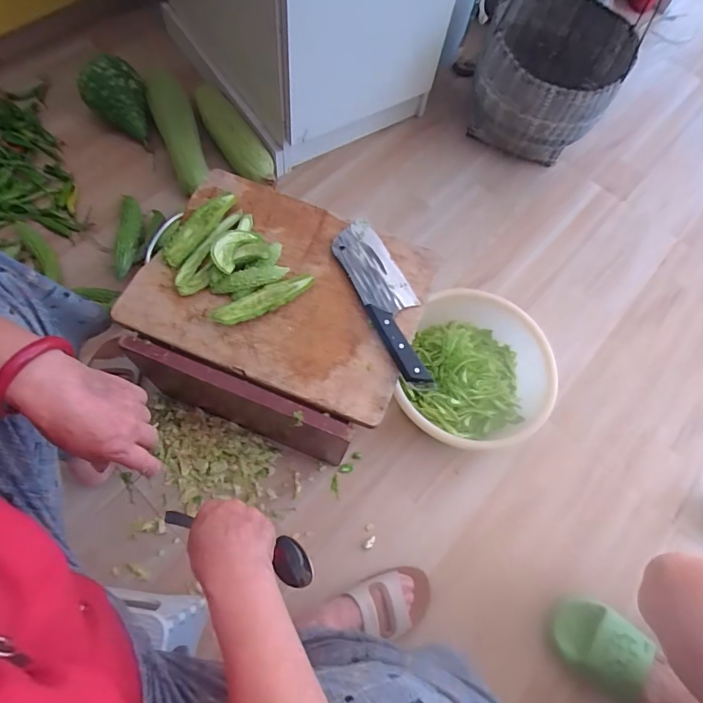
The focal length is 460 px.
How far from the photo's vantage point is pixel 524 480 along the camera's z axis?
31.59 inches

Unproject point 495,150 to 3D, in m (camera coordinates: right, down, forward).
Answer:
(0.344, -0.480, 1.090)

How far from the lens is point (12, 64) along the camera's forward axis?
1029mm

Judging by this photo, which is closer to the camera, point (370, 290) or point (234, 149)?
point (370, 290)

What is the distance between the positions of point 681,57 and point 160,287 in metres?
1.515

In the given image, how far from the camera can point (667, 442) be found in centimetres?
85.9

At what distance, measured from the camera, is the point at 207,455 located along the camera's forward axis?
2.499 ft

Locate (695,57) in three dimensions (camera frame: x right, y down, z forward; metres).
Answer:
(0.953, -0.813, 1.260)

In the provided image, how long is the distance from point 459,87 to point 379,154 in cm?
30.6

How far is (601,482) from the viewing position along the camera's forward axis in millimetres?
817

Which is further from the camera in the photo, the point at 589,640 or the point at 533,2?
the point at 533,2

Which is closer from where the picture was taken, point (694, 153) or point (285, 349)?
point (285, 349)

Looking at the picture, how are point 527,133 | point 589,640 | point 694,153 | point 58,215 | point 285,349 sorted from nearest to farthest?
point 285,349 < point 589,640 < point 58,215 < point 527,133 < point 694,153

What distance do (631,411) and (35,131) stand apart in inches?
52.83

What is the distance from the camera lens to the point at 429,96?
1.123 meters

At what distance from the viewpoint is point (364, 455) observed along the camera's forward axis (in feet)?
2.643

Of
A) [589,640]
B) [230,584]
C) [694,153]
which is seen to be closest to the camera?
[230,584]

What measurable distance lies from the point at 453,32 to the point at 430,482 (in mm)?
1091

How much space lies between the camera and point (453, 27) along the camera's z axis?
113.1cm

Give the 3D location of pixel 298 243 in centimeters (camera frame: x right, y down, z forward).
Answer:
(-8.0, -16.4, 68.7)

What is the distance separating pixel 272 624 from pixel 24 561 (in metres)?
0.173

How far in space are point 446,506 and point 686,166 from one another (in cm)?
100.9

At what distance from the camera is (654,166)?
111.1 cm
